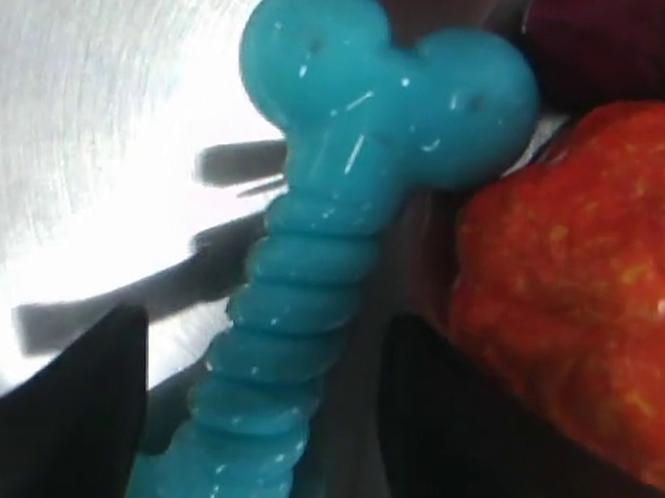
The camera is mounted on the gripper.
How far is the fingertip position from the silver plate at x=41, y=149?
2.8 inches

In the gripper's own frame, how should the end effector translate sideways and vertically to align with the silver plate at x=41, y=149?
1.9 inches to the left and 1.1 inches up

